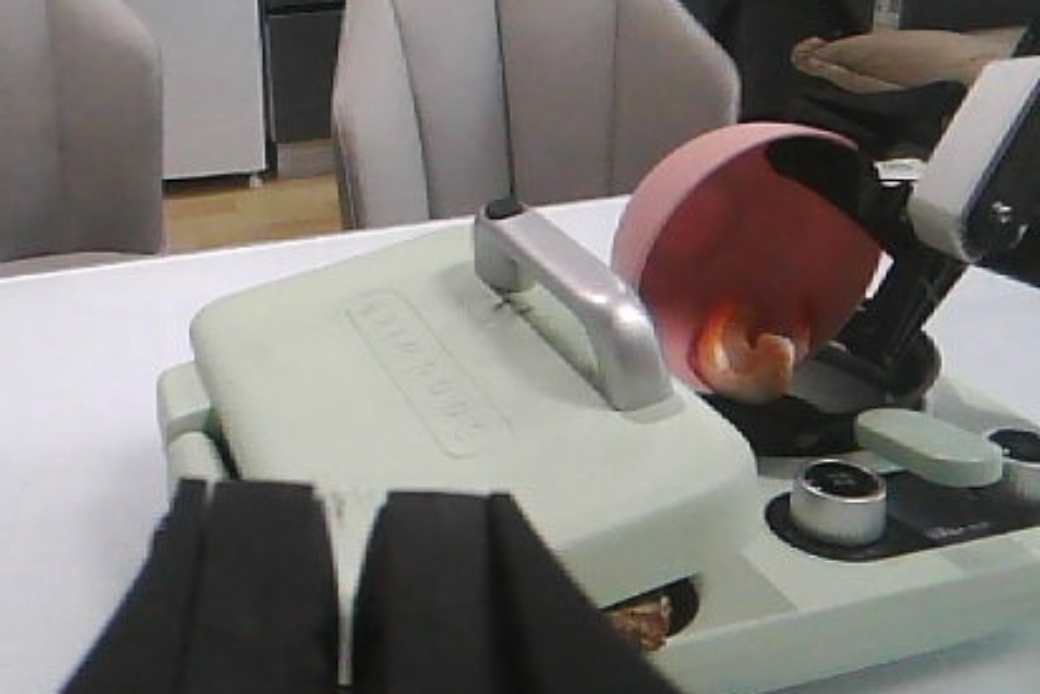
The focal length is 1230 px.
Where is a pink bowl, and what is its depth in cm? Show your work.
Position in the image: (715, 228)
Opposite edges: (707, 132), (776, 332)
Size in the image = sqrt((776 - 707)**2 + (332 - 132)**2) = 212 px
Real size ~ 9.4 cm
Distance = focal length * real size / size in the image = 1230 * 9.4 / 212 = 54.5 cm
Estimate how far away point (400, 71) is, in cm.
141.1
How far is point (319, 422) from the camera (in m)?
0.476
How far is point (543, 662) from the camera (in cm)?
8.2
